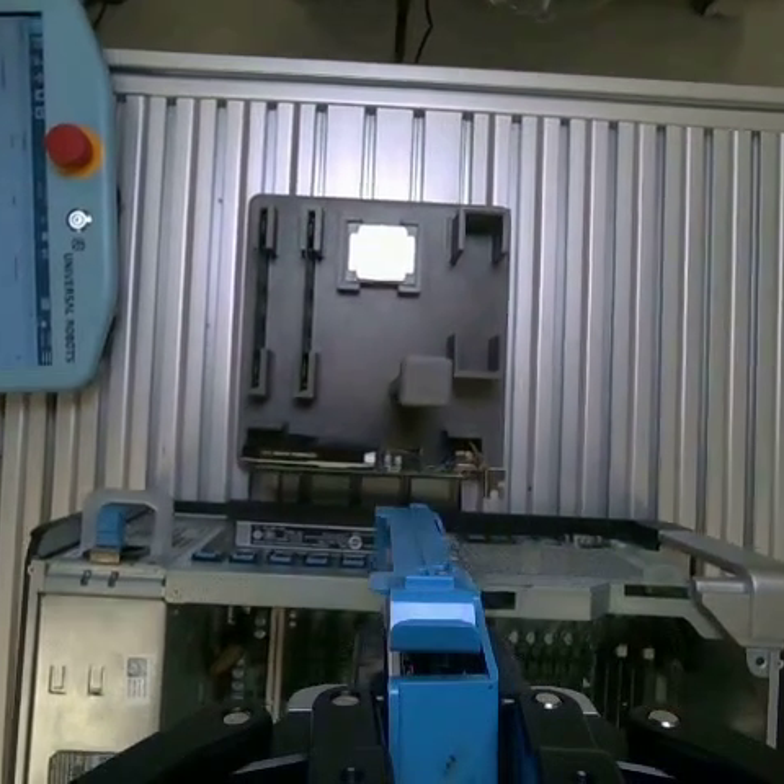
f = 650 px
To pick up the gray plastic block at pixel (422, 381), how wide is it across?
0.032 m.
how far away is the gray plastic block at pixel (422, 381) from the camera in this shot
0.363 m.
